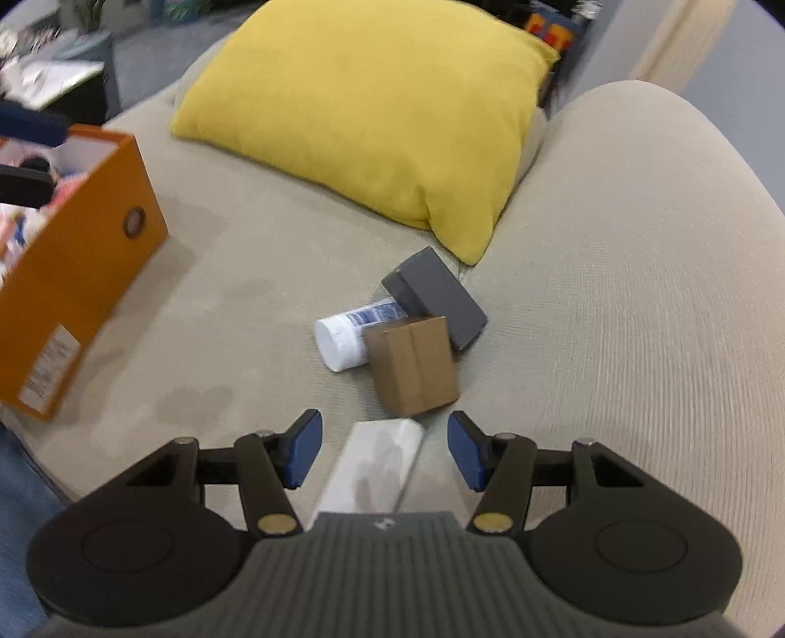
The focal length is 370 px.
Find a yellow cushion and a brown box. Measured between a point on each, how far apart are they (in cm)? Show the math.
Yellow cushion: at (399, 105), depth ≈ 31.9 cm
Brown box: at (410, 355), depth ≈ 22.6 cm
Gap across the image ≈ 24.3 cm
Depth gap = 31.9 - 22.6 = 9.3 cm
Distance = √(gap across the image² + depth gap²) = √(24.3² + 9.3²) = 26.0 cm
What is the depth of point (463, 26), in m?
0.321
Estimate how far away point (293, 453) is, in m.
0.095
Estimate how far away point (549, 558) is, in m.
0.047
